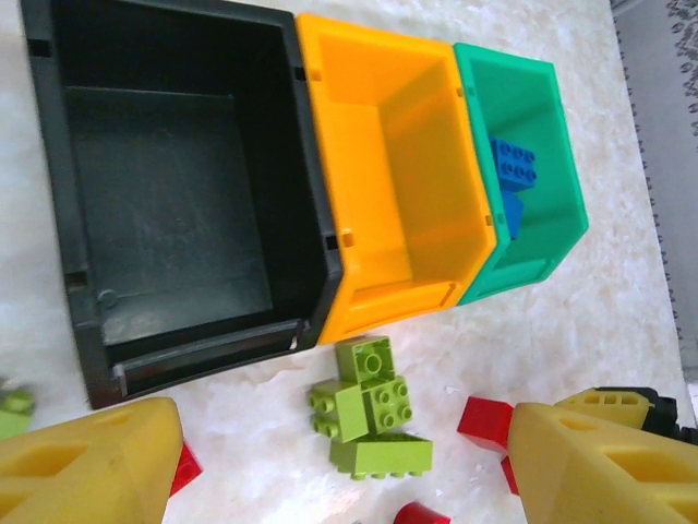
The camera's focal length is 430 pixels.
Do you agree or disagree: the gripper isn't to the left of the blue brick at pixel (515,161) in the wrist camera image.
disagree
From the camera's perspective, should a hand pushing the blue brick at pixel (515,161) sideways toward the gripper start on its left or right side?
right
